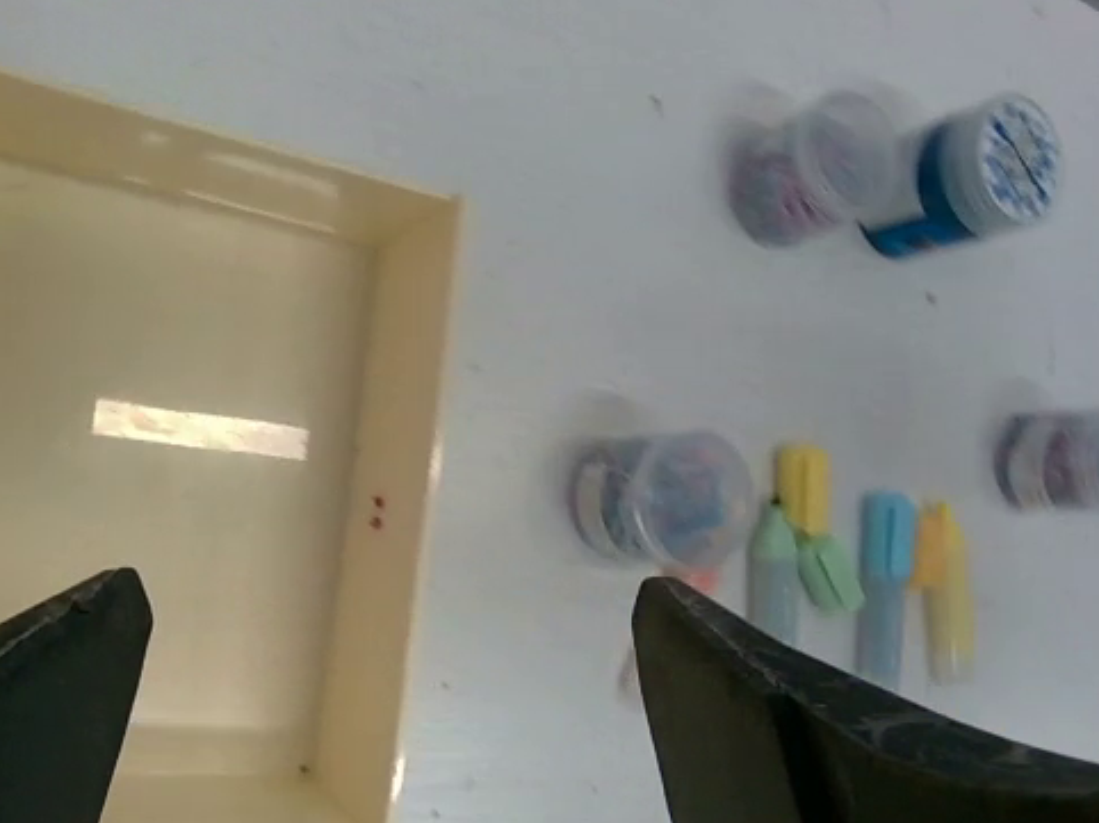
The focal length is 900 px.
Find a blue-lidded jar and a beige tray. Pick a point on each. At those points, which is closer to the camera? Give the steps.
Blue-lidded jar: at (986, 172), depth ≈ 41.9 cm
Beige tray: at (144, 343), depth ≈ 33.7 cm
Depths: 33.7 < 41.9
Answer: beige tray
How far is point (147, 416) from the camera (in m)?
0.337
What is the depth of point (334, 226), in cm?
35.4
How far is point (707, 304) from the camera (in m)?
0.442
